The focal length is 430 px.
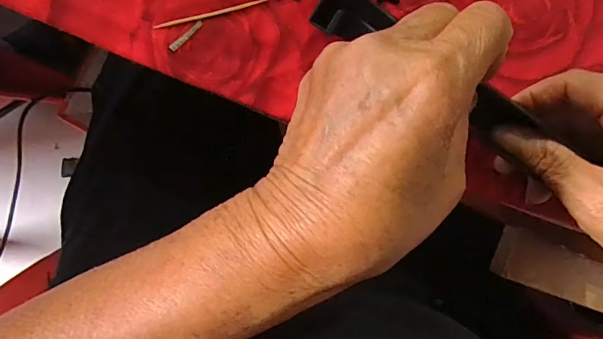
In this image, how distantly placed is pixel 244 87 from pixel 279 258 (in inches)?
4.59

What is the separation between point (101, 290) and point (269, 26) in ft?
0.518

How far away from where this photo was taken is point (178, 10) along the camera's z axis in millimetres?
234

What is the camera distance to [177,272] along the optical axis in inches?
6.15

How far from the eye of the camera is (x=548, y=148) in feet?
0.686

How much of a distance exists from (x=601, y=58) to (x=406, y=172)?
19.3 cm

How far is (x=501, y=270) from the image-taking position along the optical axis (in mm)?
284

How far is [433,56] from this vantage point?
0.469ft

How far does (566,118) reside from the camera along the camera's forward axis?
224 mm

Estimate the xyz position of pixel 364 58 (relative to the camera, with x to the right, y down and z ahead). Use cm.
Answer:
(2.2, -3.9, 15.0)

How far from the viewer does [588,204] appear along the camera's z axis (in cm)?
19.1

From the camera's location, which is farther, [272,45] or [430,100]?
[272,45]

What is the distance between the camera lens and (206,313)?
150 millimetres

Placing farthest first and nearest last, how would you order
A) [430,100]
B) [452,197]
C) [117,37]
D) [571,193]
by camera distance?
[117,37]
[571,193]
[452,197]
[430,100]

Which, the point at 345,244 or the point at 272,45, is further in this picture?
the point at 272,45

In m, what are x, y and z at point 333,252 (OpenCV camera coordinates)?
(0.012, 0.030, 0.152)

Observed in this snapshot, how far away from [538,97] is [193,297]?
0.197 m

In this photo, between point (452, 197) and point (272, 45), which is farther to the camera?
point (272, 45)

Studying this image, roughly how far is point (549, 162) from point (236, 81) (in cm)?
16.7

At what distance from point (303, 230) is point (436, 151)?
2.16 inches

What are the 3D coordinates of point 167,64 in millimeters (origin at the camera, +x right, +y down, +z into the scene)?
(-73, -57, 234)

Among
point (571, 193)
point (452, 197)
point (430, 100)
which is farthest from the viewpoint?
point (571, 193)

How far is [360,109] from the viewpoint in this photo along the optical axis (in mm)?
150
